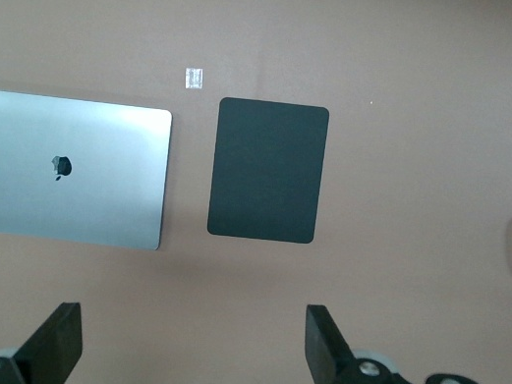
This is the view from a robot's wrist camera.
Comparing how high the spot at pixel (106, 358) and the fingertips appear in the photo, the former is lower.
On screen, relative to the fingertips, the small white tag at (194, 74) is higher.
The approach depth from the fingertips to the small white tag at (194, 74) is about 41 centimeters.
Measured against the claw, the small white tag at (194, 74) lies left.
